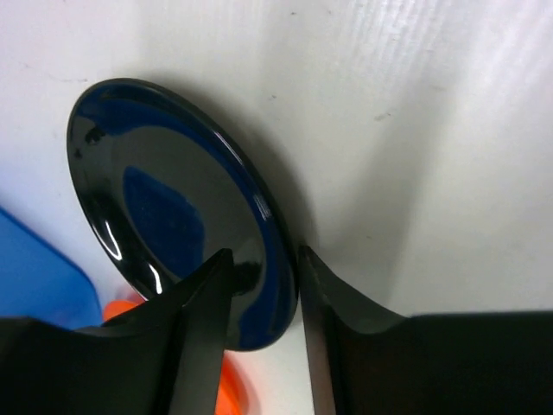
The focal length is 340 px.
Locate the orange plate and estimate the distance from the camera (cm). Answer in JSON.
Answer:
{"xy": [233, 389], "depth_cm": 23.8}

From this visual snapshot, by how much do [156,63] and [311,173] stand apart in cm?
8.3

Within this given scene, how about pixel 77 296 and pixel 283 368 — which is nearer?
pixel 283 368

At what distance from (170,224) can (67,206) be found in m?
0.14

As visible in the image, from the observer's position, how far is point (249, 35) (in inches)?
4.62

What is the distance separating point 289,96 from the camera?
0.394 feet

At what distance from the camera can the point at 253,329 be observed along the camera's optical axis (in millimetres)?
176

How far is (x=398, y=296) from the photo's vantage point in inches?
5.32

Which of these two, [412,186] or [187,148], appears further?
[187,148]

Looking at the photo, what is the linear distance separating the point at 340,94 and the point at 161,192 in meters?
0.11

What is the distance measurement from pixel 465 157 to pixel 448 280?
46mm

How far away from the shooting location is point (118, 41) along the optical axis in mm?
152

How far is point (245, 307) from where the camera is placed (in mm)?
175

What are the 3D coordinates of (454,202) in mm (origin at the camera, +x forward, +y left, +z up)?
(107, -56, 2)

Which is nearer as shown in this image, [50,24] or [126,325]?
[126,325]

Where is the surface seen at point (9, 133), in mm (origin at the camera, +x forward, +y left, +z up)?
(262, 209, 59)

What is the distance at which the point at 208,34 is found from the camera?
125 mm

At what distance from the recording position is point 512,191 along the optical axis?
3.80 inches
